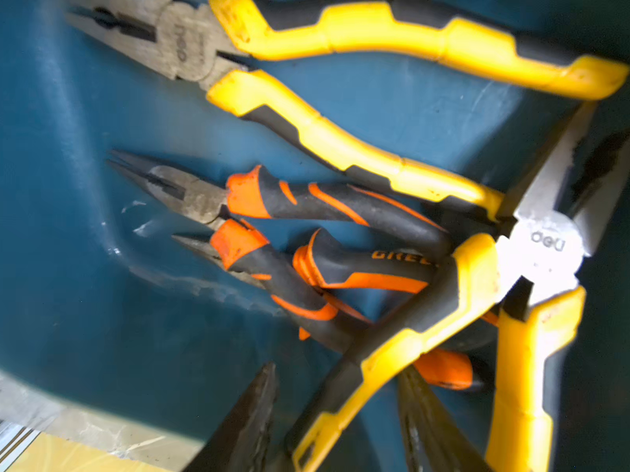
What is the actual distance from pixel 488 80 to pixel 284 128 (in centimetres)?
7.0

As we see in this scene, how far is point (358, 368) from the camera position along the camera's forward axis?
85mm

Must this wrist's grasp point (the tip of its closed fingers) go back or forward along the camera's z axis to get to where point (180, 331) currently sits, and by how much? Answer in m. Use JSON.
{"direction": "forward", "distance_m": 0.044}

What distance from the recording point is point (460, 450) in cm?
5.7

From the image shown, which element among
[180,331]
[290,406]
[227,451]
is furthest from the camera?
[180,331]

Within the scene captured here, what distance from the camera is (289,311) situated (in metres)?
0.110

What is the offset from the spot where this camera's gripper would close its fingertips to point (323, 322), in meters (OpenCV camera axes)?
(-0.003, -0.015, 0.010)

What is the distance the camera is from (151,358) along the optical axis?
13.0cm

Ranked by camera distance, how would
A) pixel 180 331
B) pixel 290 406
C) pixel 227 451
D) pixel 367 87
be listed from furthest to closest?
pixel 180 331
pixel 290 406
pixel 367 87
pixel 227 451

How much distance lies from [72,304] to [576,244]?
20.6 centimetres

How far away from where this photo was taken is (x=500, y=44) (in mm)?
68

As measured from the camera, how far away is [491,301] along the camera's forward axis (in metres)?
0.078

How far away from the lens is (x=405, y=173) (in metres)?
0.090

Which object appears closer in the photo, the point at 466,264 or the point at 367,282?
the point at 466,264

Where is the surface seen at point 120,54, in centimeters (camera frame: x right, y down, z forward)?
(-7.5, -6.6, 10.5)

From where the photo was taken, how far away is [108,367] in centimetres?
12.5

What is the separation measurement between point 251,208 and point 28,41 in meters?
0.097

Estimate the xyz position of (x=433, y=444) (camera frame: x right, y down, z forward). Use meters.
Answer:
(0.028, 0.045, 0.060)

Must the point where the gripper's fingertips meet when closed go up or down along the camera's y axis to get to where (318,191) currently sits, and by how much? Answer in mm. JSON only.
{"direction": "up", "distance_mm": 64}

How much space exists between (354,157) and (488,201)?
49 millimetres

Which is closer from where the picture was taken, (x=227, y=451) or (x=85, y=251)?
(x=227, y=451)

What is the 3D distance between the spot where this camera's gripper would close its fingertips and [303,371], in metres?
0.036

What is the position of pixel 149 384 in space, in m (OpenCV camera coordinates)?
(-0.071, 0.060, 0.121)

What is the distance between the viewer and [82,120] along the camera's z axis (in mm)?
123

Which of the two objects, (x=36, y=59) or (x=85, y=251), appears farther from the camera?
(x=85, y=251)

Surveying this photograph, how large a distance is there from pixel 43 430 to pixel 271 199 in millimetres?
426

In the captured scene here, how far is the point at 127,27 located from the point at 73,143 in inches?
2.54
